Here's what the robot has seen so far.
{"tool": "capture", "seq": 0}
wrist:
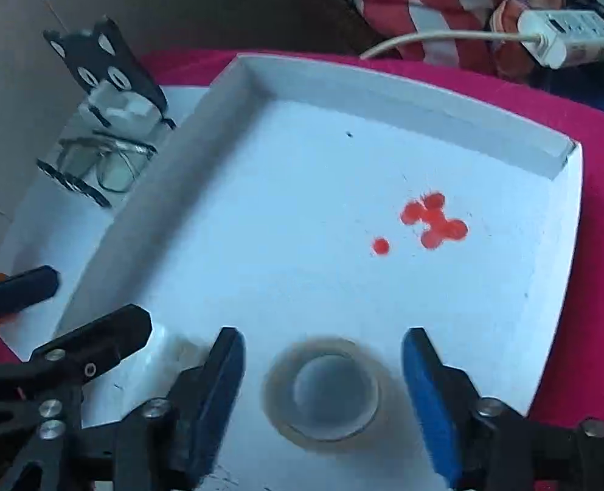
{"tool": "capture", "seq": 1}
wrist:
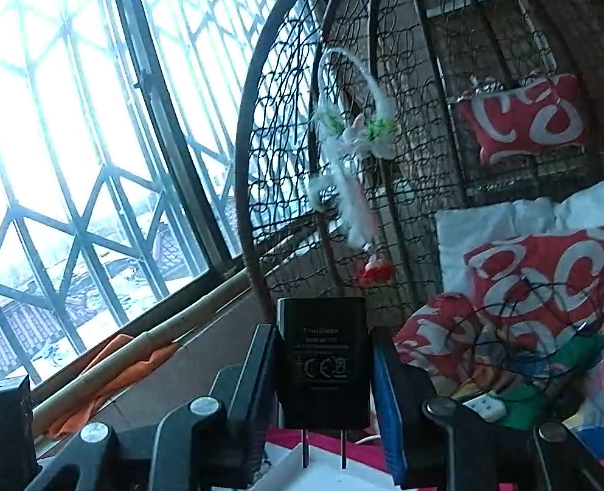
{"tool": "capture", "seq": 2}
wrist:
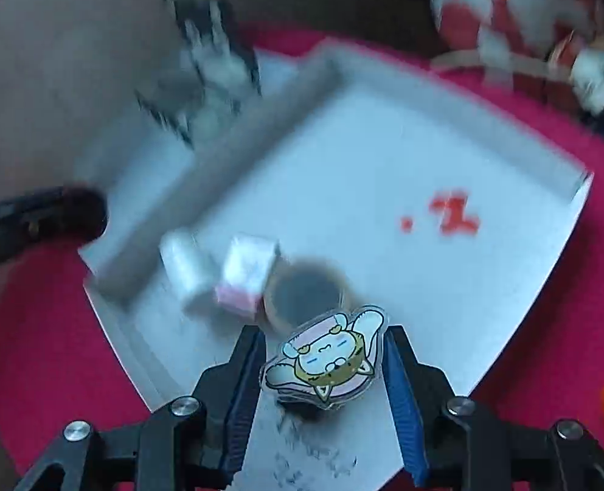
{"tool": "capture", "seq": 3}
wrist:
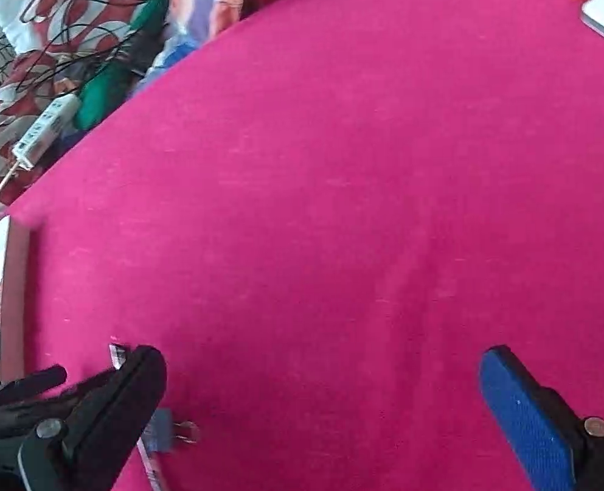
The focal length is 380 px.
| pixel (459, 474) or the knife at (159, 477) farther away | knife at (159, 477) |
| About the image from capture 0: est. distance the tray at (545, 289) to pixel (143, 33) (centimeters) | 50.1 |
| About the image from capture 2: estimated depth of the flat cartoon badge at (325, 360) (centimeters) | 12.2 |
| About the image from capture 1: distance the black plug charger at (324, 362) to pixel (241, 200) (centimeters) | 57.9 |
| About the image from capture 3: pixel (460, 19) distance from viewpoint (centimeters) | 26.4 |
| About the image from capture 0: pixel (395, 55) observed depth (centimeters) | 27.8 |
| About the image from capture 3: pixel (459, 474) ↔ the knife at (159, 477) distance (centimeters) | 20.5 |
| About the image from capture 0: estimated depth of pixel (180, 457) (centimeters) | 6.7 |
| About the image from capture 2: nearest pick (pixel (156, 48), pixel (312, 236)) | pixel (312, 236) |
